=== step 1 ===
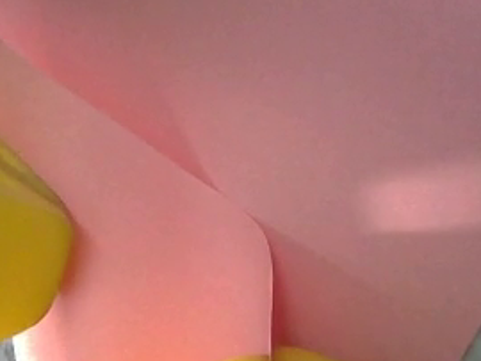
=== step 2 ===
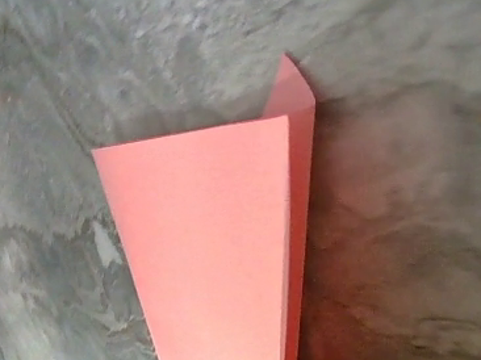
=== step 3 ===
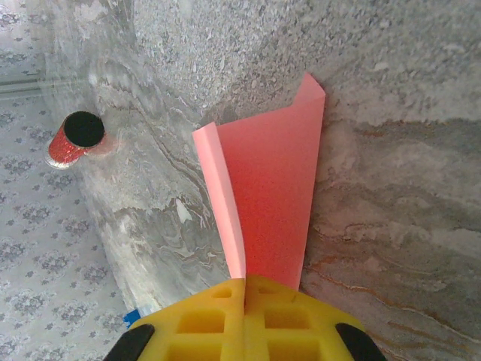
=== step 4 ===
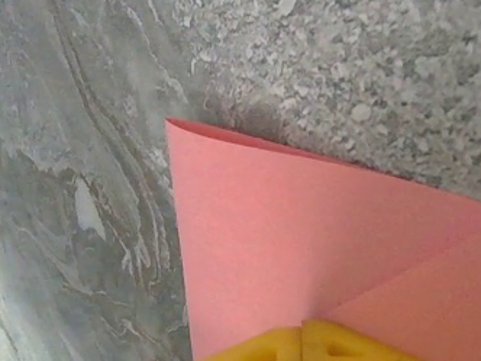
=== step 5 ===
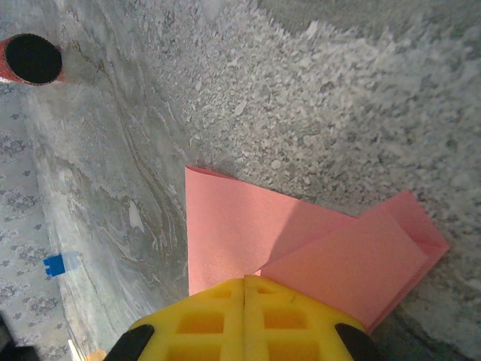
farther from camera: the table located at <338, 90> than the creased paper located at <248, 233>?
Nope
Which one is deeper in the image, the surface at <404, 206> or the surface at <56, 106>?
The surface at <56, 106>
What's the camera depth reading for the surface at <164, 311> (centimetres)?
~7.0 centimetres
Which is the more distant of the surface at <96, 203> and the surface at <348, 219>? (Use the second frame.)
The surface at <96, 203>
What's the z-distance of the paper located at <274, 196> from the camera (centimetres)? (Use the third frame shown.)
~9.9 centimetres
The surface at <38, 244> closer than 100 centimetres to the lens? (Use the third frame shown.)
Yep
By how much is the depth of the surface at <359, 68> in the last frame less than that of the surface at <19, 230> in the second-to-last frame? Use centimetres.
19.8 centimetres
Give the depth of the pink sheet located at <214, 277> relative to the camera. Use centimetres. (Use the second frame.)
~11.9 centimetres
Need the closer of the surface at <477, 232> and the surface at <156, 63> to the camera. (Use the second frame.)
The surface at <477, 232>
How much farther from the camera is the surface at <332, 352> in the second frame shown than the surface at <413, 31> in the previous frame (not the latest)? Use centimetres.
2.8 centimetres
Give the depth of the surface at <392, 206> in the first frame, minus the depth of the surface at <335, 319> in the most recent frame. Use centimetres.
2.5 centimetres
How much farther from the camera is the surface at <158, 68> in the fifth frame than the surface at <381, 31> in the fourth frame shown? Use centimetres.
5.0 centimetres
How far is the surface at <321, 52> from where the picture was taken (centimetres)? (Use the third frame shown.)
~8.4 centimetres
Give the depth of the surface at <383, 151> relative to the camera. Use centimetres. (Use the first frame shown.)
~8.9 centimetres
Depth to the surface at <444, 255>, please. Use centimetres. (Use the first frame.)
~8.7 centimetres
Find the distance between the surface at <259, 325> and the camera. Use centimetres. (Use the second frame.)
~10.8 centimetres
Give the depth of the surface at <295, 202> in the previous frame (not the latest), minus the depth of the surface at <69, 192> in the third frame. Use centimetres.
-57.8 centimetres
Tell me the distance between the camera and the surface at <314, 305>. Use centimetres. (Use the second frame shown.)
~9.4 centimetres
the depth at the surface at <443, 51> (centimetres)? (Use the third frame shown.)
~6.1 centimetres
